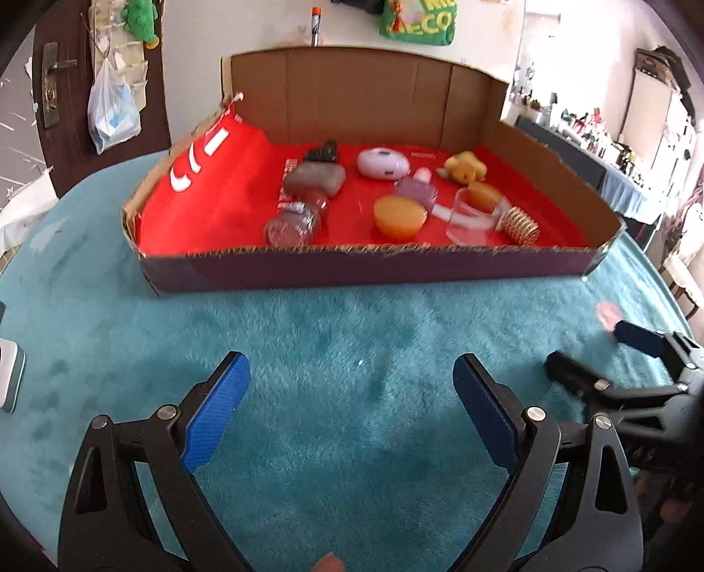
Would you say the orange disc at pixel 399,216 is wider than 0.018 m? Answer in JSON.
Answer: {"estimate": true}
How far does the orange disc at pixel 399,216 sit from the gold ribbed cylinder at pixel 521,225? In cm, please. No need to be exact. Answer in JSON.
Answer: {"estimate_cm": 11}
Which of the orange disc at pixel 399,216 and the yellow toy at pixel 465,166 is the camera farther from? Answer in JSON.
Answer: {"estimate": "yellow toy"}
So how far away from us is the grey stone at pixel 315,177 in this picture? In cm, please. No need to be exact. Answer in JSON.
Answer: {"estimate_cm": 21}
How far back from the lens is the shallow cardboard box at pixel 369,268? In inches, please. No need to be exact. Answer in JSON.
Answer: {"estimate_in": 6}
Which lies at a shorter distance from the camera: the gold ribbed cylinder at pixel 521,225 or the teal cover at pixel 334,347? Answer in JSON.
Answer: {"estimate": "teal cover"}
